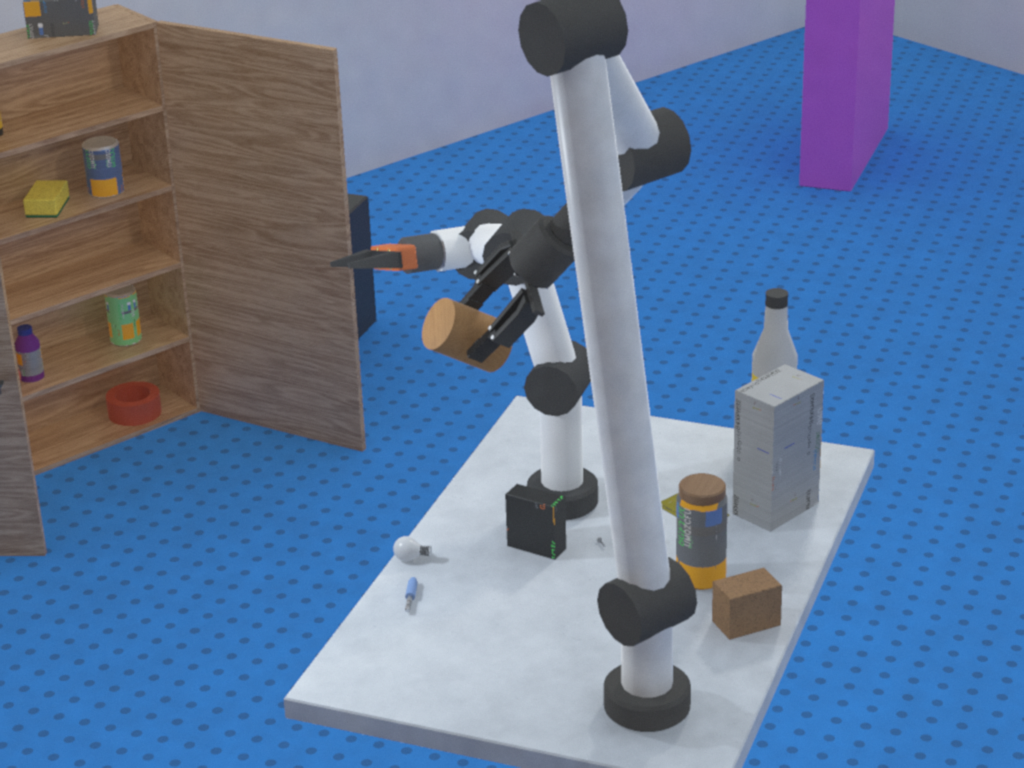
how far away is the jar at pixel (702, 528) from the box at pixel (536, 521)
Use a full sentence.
The straight-line distance between the box at pixel (536, 521) and the jar at pixel (702, 528) is 22 centimetres.
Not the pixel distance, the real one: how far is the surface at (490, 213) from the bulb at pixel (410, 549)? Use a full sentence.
From the surface at (490, 213) to the bulb at pixel (410, 549) it is 48 centimetres.
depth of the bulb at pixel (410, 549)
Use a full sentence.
Looking through the camera, the bulb at pixel (410, 549) is about 266 centimetres away.
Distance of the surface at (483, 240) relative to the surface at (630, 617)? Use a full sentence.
As the crow flies, the surface at (630, 617) to the surface at (483, 240) is 63 centimetres.
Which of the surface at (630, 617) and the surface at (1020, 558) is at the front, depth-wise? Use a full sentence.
Depth-wise, of the surface at (630, 617) and the surface at (1020, 558), the nearer is the surface at (630, 617).
